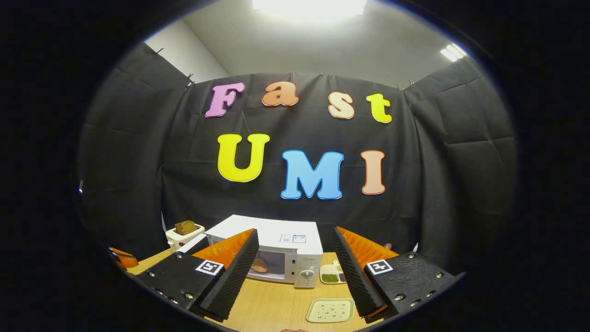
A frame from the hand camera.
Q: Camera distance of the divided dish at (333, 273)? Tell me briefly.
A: The divided dish at (333, 273) appears at a camera distance of 487mm.
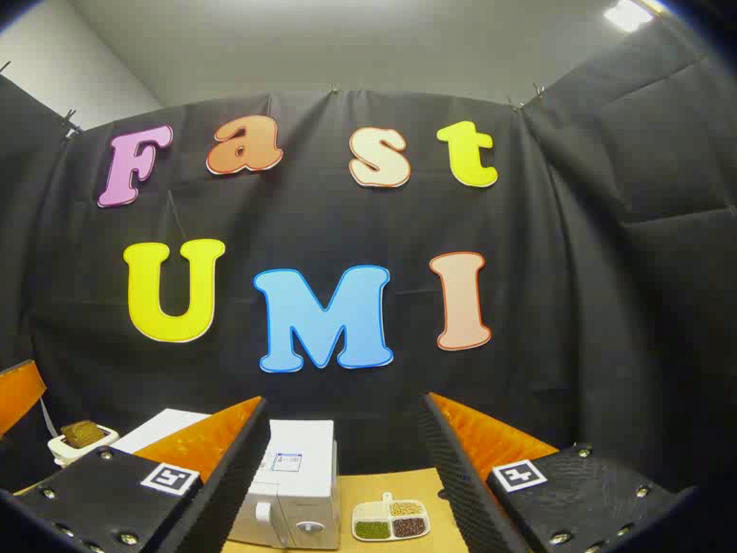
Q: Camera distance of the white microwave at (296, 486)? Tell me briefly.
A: The white microwave at (296, 486) appears at a camera distance of 348mm.
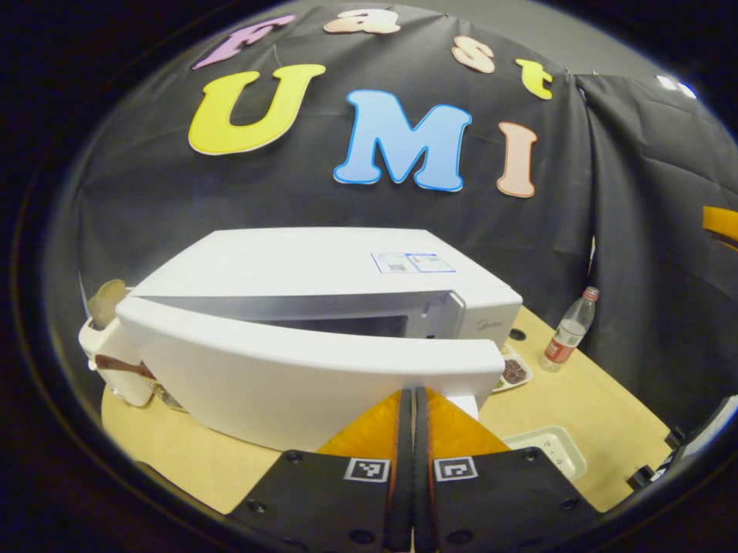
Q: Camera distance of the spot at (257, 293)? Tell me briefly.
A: The spot at (257, 293) appears at a camera distance of 189mm.
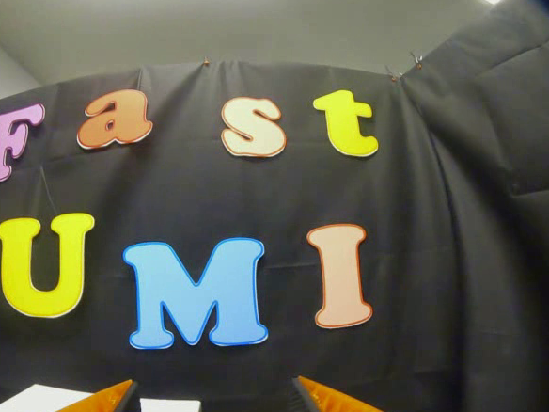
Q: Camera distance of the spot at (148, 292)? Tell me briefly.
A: The spot at (148, 292) appears at a camera distance of 659mm.
